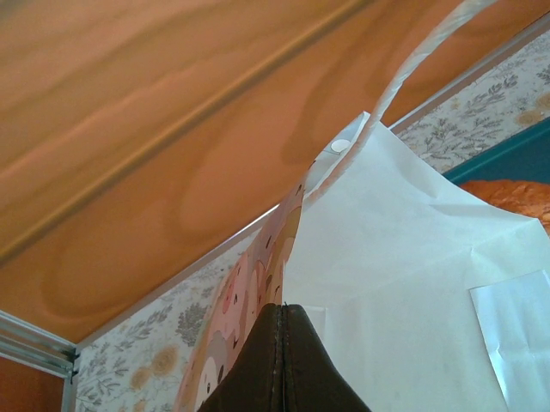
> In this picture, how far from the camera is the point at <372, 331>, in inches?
11.7 inches from the camera.
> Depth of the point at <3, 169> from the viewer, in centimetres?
39.1 centimetres.
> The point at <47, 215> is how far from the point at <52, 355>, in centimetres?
I'd say 25.6 centimetres.
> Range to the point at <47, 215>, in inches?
Around 17.4 inches.
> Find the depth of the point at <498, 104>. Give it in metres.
0.462 metres.
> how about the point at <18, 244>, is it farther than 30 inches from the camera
No
